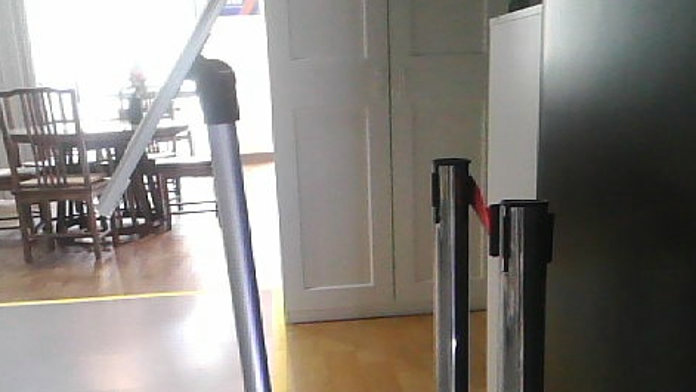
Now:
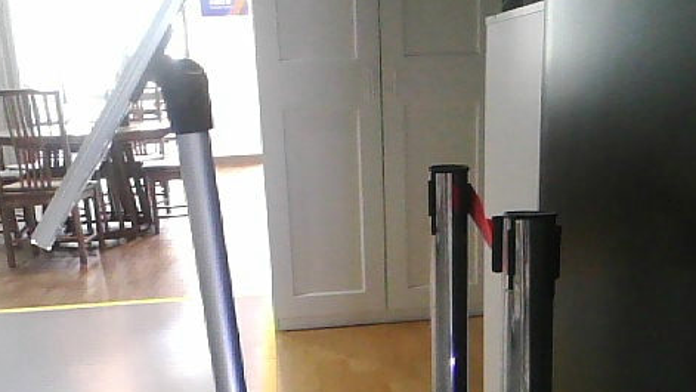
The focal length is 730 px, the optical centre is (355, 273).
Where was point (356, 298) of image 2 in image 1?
[365, 291]
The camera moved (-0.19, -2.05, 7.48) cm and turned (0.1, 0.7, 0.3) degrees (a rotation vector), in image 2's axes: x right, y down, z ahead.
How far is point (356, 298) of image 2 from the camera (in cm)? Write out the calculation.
Same point in image 1: (365, 291)
Lens distortion: small
Without the rotation = (365, 291) rotated by (-0.1, -0.7, -0.3) degrees = (356, 292)
Disparity in y = 292 - 298 = -6 px, too small to triangulate
Depth by eye ≈ 295.6 cm
